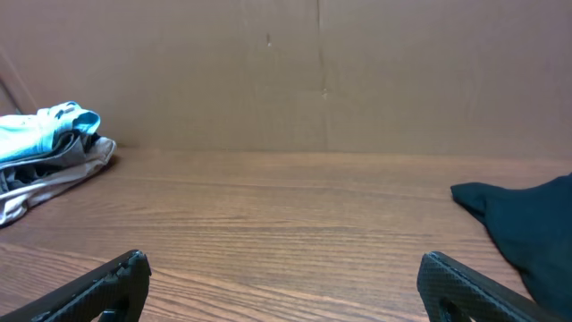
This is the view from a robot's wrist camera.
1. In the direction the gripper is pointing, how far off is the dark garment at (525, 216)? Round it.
9 in more.
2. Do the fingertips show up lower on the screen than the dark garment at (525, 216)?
Yes.
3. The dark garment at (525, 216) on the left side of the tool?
no
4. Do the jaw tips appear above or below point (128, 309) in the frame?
The jaw tips appear above point (128, 309) in the frame.
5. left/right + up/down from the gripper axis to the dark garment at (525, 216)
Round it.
It's 11 in right and 5 in down.
